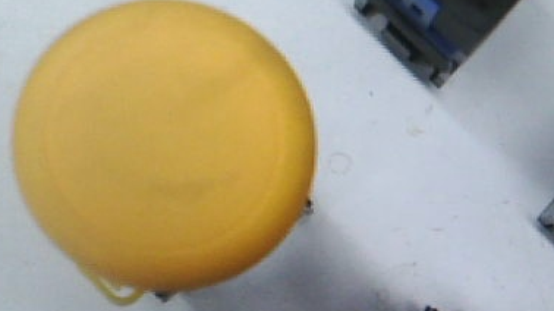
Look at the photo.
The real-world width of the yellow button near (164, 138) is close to 37 millimetres.
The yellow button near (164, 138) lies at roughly 91 millimetres from the camera.
